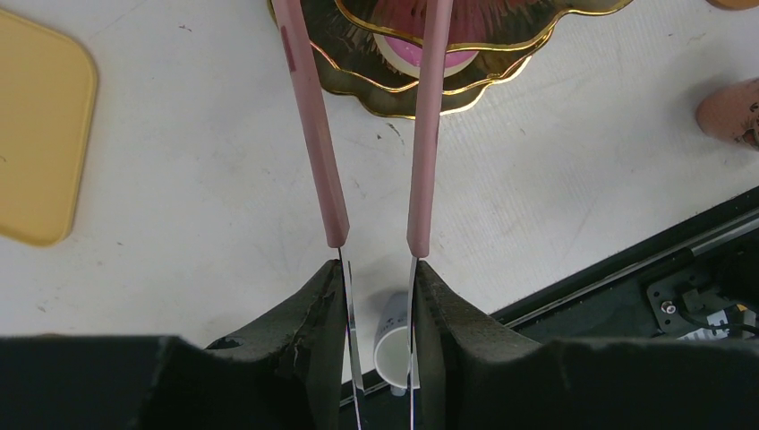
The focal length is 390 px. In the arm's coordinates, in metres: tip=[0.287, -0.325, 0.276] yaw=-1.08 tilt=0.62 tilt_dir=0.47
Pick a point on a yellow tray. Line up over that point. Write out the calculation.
Yellow tray: pixel (48, 73)
Where the gripper would land: (382, 175)
Offset right in the image ≈ -0.315 m
Offset up in the image ≈ 0.098 m
Image right, in the arm's axes = (cos(yaw), sin(yaw)) = (cos(-1.08), sin(-1.08)) = (0.471, -0.882)
Image up, in the arm's axes = (-sin(yaw), cos(yaw)) = (0.882, 0.471)
Move = offset right · image right + offset up · image up = -0.315 · (0.471, -0.882) + 0.098 · (0.882, 0.471) = (-0.062, 0.324) m
Goal = tip + move = (0.287, -0.325) + (-0.062, 0.324) = (0.225, -0.001) m
Length of the move = √((-0.062)² + 0.324²) = 0.330 m
Lined up before moving (within 0.02 m)? 0.330 ≥ 0.02, so no
